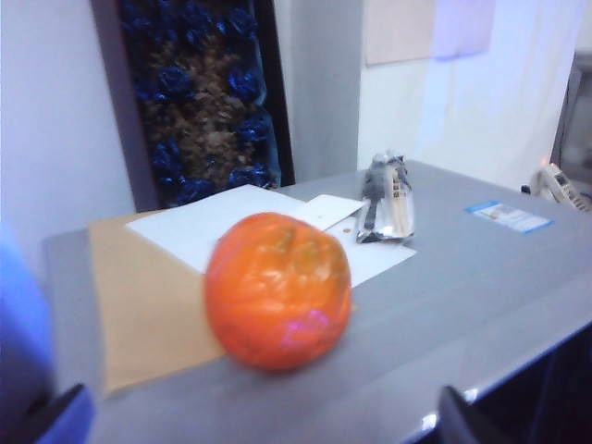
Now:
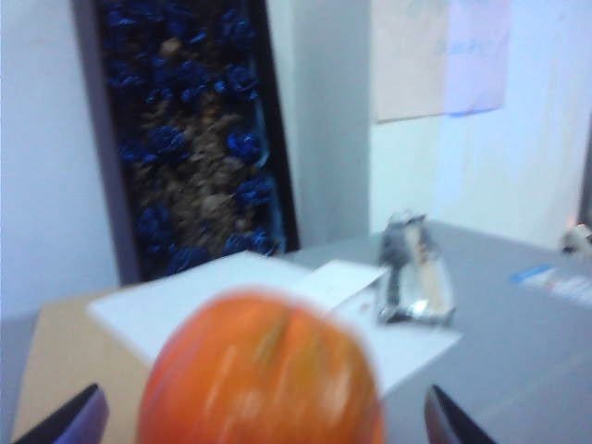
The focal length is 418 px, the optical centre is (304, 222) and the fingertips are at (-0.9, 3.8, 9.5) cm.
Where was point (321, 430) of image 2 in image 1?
[314, 291]
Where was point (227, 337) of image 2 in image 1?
[257, 239]
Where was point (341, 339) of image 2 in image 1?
[327, 240]
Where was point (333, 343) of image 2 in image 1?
[322, 243]
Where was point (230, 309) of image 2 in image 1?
[258, 222]
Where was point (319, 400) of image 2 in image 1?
[313, 274]
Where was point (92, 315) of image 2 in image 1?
[131, 232]
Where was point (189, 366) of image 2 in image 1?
[236, 259]
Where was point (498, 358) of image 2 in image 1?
[439, 268]
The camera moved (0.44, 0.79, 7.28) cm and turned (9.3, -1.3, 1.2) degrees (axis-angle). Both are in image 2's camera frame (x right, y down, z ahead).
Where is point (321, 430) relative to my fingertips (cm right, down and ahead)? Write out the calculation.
Match in image 1: (314, 291)
Lens distortion: small
Corrected for the turn = (314, 291) rotated by (-9.3, 1.3, -1.2) degrees = (326, 363)
Disparity in y = 363 - 430 = -67 px
Pixels from centre = 363 - 222 = 141 px
Depth = (focal length · move down - pixels from centre · move ahead) / disparity = (418 · 0.79 - 141 · 7.28) / (-67) = (330.22 - 1026.48) / (-67) = -696.26 / (-67) = 10.4 cm
Right of the camera = (x - centre x) · depth / focal length = (321 - 304) · 10.4 / 418 = 0.4 cm
Down from the camera = (y - centre y) · depth / focal length = (430 - 222) · 10.4 / 418 = 5.2 cm
From the fingertips = (right, down, depth) - fingertips = (0.4, 5.2, 10.4) - (-0.9, 3.8, 9.5) = (1.3, 1.4, 0.9) cm
If I closed now, would that point be between the fingertips? maybe
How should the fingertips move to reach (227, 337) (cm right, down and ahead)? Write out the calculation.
Match in image 1: (257, 239)
Lens distortion: small
Corrected for the turn = (257, 239) rotated by (-9.3, 1.3, -1.2) degrees = (267, 309)
Disparity in x = 267 - 227 = 40 px
Pixels from centre = 267 - 304 = -37 px
Depth = (focal length · move right - pixels from centre · move ahead) / disparity = (418 · 0.44 - (-37) · 7.28) / 40 = (183.92 - (-269.36)) / 40 = 453.28 / 40 = 11.3 cm
Right of the camera = (x - centre x) · depth / focal length = (227 - 304) · 11.3 / 418 = -2.1 cm
Down from the camera = (y - centre y) · depth / focal length = (337 - 222) · 11.3 / 418 = 3.1 cm
From the fingertips = (right, down, depth) - fingertips = (-2.1, 3.1, 11.3) - (-0.9, 3.8, 9.5) = (-1.2, -0.7, 1.8) cm
If I closed now, would that point be between the fingertips? no
